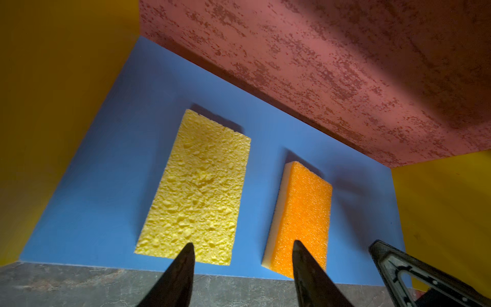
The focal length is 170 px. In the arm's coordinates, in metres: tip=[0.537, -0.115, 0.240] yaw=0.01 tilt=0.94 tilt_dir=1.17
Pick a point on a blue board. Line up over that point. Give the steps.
Blue board: pixel (87, 229)
Where the gripper would land: (208, 240)
Error right in the image ≈ -0.087 m
Error up in the image ≈ 0.010 m
Image right, in the arm's axes = (cos(yaw), sin(yaw)) = (cos(0.01), sin(0.01)) = (1.000, 0.010)
Image up, in the arm's axes = (-sin(yaw), cos(yaw)) = (-0.010, 1.000)
Move = error right × image right + error up × image up = -0.087 × (1.000, 0.010) + 0.010 × (-0.010, 1.000) = (-0.087, 0.009) m
Target = tip + move = (0.537, -0.115) + (-0.087, 0.009) = (0.450, -0.106) m
Length of the move = √((-0.087)² + 0.009²) = 0.087 m
Lined up already (within 0.02 m)? 0.087 ≥ 0.02, so no
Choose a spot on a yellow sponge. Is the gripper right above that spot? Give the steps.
Yellow sponge: pixel (193, 213)
Where the gripper would land: (208, 240)
Error right in the image ≈ -0.015 m
Error up in the image ≈ 0.020 m
Image right, in the arm's axes = (cos(yaw), sin(yaw)) = (cos(0.01), sin(0.01)) = (1.000, 0.010)
Image up, in the arm's axes = (-sin(yaw), cos(yaw)) = (-0.010, 1.000)
Move = error right × image right + error up × image up = -0.015 × (1.000, 0.010) + 0.020 × (-0.010, 1.000) = (-0.015, 0.020) m
Target = tip + move = (0.537, -0.115) + (-0.015, 0.020) = (0.522, -0.095) m
Length of the move = √((-0.015)² + 0.020²) = 0.025 m
Lined up (within 0.02 m)? 0.025 ≥ 0.02, so no
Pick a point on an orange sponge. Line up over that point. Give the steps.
Orange sponge: pixel (302, 210)
Where the gripper would land: (208, 240)
Error right in the image ≈ 0.107 m
Error up in the image ≈ 0.026 m
Image right, in the arm's axes = (cos(yaw), sin(yaw)) = (cos(0.01), sin(0.01)) = (1.000, 0.010)
Image up, in the arm's axes = (-sin(yaw), cos(yaw)) = (-0.010, 1.000)
Move = error right × image right + error up × image up = 0.107 × (1.000, 0.010) + 0.026 × (-0.010, 1.000) = (0.107, 0.027) m
Target = tip + move = (0.537, -0.115) + (0.107, 0.027) = (0.644, -0.088) m
Length of the move = √(0.107² + 0.027²) = 0.110 m
Lined up already (within 0.02 m)? 0.110 ≥ 0.02, so no
